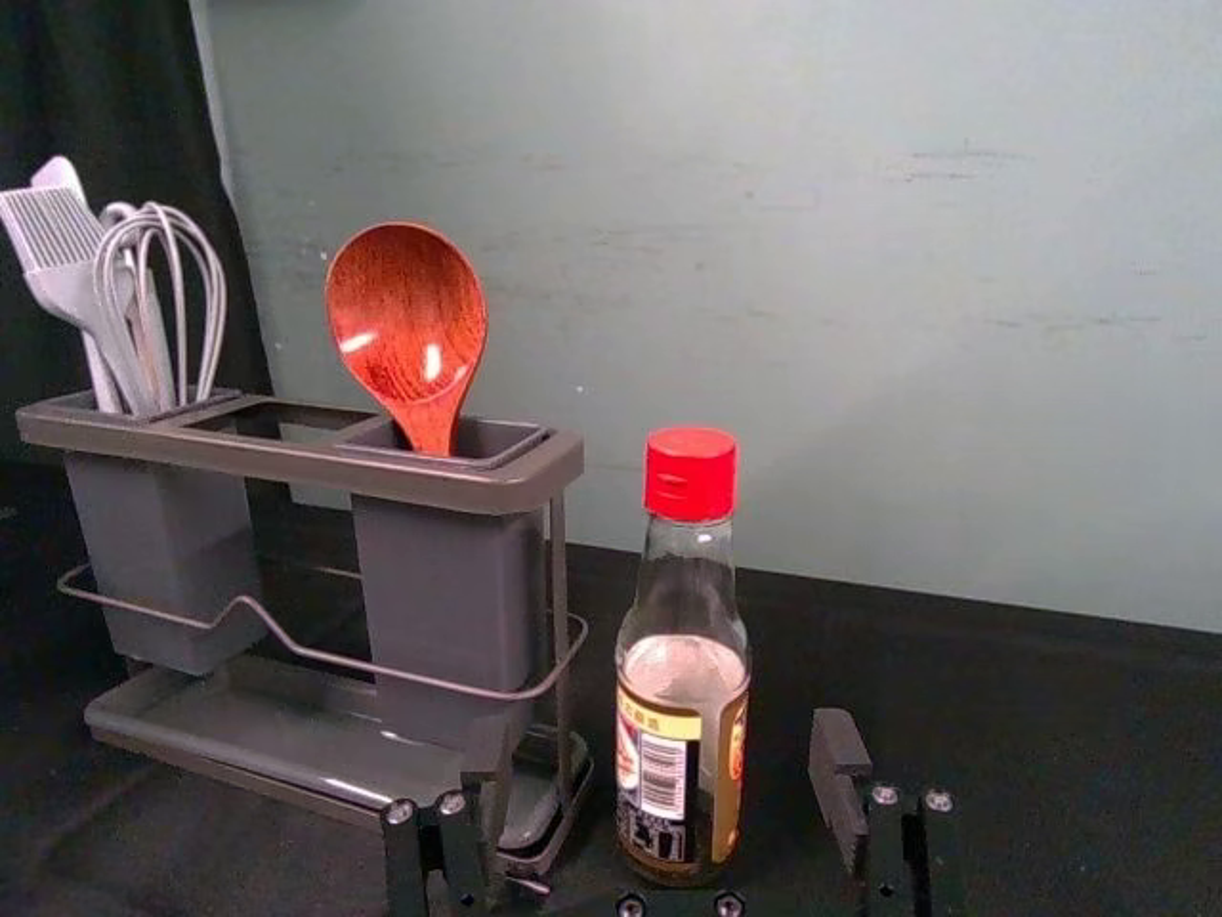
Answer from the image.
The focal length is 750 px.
How wide is the red cap at (690, 459) from the gripper's point of view?
The real-world width of the red cap at (690, 459) is close to 27 millimeters.
Give an estimate of the distance between the bottle at (680, 648) and the red cap at (690, 459).
The bottle at (680, 648) and the red cap at (690, 459) are 65 millimeters apart.
